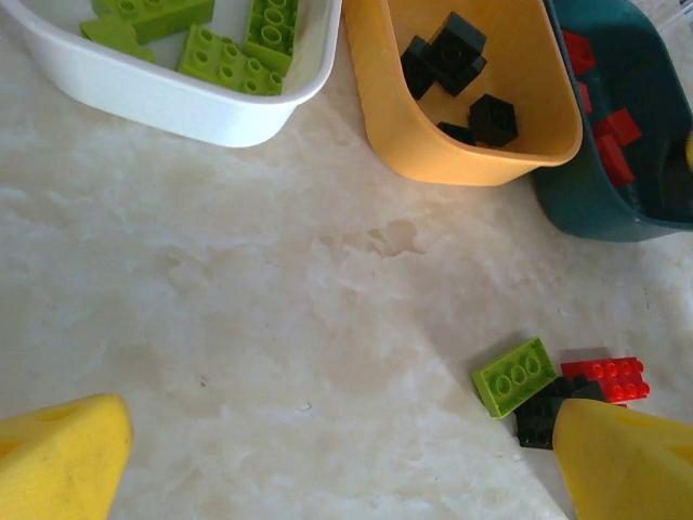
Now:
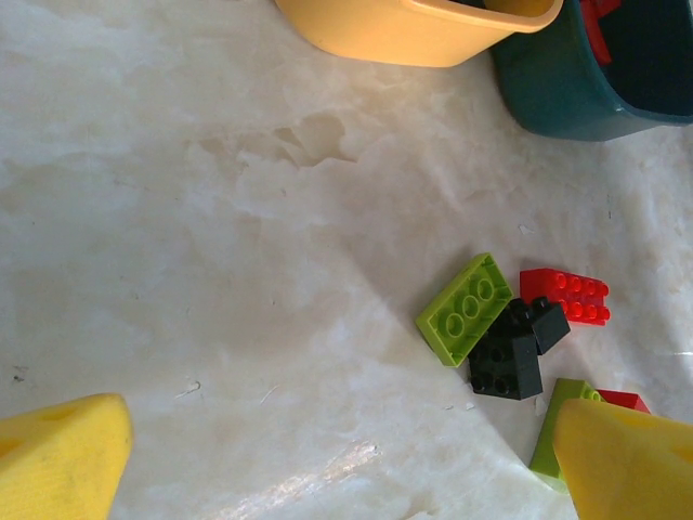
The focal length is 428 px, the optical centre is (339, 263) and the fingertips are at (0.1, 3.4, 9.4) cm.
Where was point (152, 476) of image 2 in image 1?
[276, 467]
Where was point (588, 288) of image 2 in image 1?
[625, 369]
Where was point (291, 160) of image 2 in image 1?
[379, 252]
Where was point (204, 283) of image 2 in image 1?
[317, 334]
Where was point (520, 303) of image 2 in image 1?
[563, 380]
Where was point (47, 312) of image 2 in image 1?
[222, 343]
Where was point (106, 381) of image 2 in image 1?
[253, 395]
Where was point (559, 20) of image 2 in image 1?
[579, 155]
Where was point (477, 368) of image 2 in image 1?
[523, 424]
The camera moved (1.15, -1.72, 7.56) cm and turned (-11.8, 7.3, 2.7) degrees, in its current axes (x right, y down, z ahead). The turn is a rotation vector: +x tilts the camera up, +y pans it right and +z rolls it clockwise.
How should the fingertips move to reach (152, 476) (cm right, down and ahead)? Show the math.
Same point in image 1: (276, 467)
Lens distortion: small
With the camera's turn undone = (276, 467) rotated by (11.8, -7.3, -2.7) degrees = (233, 375)
Disparity in y = 375 - 476 = -101 px
Pixels from centre = 375 - 263 = 112 px
Depth = (focal length * move down - pixels from centre * move ahead) / disparity = (428 * (-1.72) - 112 * 7.56) / (-101) = (-736.16 - 846.72) / (-101) = -1582.88 / (-101) = 15.7 cm
Right of the camera ≈ -6.9 cm
Down from the camera ≈ 8.0 cm
From the fingertips = (right, down, depth) - fingertips = (-6.9, 8.0, 15.7) - (0.1, 3.4, 9.4) = (-7.0, 4.6, 6.3) cm
Would closing now pinch that exact spot? no
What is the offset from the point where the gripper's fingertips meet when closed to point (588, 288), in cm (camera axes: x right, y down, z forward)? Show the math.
Same point in image 1: (625, 369)
Lens distortion: small
With the camera's turn undone = (625, 369) rotated by (11.8, -7.3, -2.7) degrees = (548, 264)
Disparity in x = 548 - 588 = -40 px
Pixels from centre = 548 - 339 = 209 px
Depth = (focal length * move right - pixels from centre * move ahead) / disparity = (428 * 1.15 - 209 * 7.56) / (-40) = (492.2 - 1580.04) / (-40) = -1087.84 / (-40) = 27.2 cm
Right of the camera ≈ 16.0 cm
Down from the camera ≈ 1.6 cm
From the fingertips = (right, down, depth) - fingertips = (16.0, 1.6, 27.2) - (0.1, 3.4, 9.4) = (15.9, -1.8, 17.8) cm
Would closing now pinch that exact spot? no
